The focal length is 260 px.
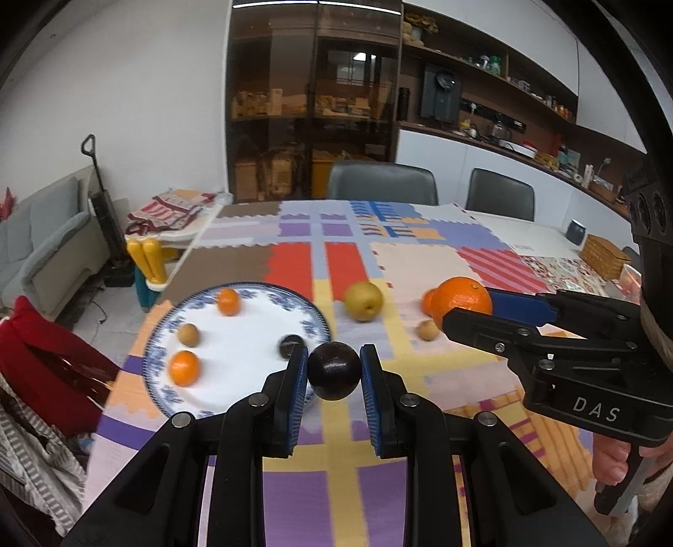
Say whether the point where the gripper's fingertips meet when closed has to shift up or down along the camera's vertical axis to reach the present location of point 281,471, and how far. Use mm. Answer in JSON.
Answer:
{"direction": "down", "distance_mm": 119}

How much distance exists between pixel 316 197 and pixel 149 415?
1.29m

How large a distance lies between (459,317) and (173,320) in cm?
31.6

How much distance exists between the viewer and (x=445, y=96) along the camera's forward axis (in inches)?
46.86

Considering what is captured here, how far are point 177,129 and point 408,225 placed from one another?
5.088ft

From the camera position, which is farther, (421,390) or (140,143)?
(140,143)

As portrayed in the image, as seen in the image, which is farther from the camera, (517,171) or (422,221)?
(517,171)

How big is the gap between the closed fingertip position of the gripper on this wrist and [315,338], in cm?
15.6

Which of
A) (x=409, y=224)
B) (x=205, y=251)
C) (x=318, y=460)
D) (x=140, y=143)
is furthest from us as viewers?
(x=140, y=143)

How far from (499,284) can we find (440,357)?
0.809 feet

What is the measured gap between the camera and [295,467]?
17.7 cm

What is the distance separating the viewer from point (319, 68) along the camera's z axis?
101.2 cm

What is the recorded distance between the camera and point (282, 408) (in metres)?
0.08

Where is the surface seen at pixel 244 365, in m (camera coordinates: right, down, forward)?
(-0.095, 0.084, 0.254)

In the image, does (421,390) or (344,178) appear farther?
(344,178)

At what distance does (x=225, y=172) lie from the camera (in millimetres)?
1148

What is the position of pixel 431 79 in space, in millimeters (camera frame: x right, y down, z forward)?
(605, -1274, 1126)

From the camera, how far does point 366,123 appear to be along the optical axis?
1.23 meters

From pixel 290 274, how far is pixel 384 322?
0.541 feet

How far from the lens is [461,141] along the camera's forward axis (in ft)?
3.53

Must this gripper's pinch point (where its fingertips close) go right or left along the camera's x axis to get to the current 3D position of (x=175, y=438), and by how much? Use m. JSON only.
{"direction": "left", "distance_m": 0.048}

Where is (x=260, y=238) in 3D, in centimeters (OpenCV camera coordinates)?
(-14.4, -9.4, 49.3)

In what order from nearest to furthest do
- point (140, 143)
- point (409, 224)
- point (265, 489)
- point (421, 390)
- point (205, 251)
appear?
point (265, 489) → point (421, 390) → point (205, 251) → point (409, 224) → point (140, 143)

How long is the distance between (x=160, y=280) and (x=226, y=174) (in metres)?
0.64

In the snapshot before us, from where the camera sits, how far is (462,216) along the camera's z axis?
2.300ft

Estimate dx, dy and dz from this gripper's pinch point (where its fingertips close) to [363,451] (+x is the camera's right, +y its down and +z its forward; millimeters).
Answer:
(27, 109, 62)

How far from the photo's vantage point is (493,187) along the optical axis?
88.0 cm
